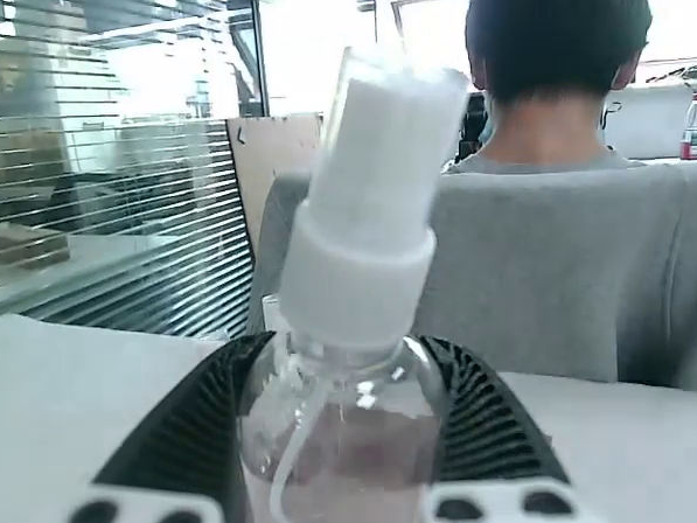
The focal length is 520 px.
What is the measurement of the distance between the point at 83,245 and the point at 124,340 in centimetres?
51.0

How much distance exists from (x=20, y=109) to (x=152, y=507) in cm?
107.6

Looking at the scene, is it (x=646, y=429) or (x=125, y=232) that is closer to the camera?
(x=646, y=429)

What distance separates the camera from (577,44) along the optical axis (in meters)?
0.536

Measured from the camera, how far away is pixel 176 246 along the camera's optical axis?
4.039ft

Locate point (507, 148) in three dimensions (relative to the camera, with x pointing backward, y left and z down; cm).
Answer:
(-57.8, -17.5, -12.4)

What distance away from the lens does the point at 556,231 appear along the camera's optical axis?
42.7cm

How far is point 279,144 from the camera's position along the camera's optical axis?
4.712 ft

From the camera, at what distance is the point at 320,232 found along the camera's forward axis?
94 millimetres

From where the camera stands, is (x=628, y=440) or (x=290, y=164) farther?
(x=290, y=164)

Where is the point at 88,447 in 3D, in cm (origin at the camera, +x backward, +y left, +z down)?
(-41.5, 20.3, 14.5)

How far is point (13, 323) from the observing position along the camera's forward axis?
0.681 meters

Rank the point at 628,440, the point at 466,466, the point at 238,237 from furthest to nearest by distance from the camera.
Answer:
the point at 238,237
the point at 628,440
the point at 466,466

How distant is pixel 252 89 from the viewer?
1.497 metres

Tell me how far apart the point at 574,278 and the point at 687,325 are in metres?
0.098

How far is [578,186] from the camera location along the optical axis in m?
0.415

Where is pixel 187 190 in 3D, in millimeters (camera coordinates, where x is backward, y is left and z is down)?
(-1281, 390, -171)

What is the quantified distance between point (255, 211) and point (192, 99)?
0.312m

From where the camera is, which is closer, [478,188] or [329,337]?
[329,337]

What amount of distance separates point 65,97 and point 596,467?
107.1 centimetres

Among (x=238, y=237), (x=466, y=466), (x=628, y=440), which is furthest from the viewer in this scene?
(x=238, y=237)

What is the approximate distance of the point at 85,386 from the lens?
50.8 centimetres

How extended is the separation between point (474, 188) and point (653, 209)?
13.6 cm
